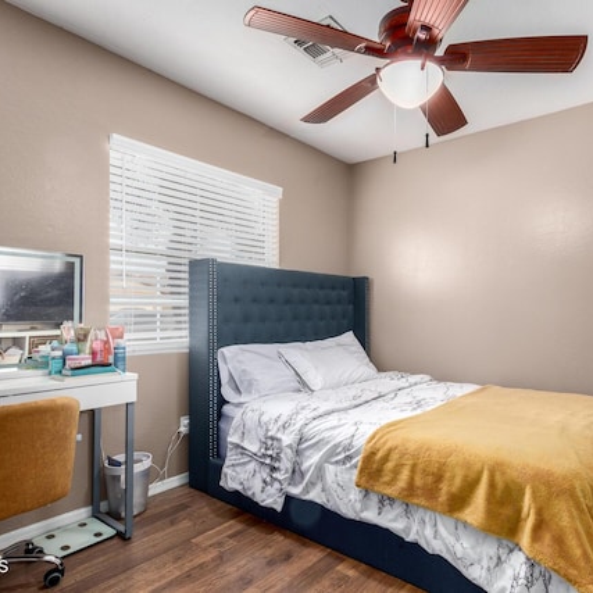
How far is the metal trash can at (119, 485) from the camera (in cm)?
250.4
